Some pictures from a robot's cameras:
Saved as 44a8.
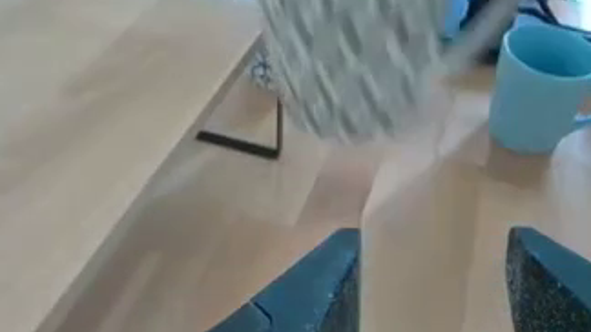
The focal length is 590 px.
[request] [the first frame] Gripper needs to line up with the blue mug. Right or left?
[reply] right
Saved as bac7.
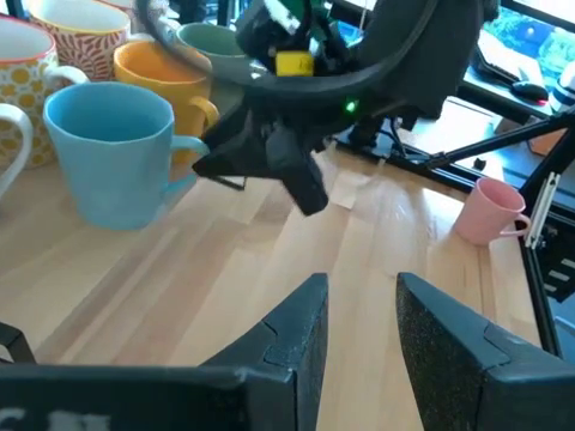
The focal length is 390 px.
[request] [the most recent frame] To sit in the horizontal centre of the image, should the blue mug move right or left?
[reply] right
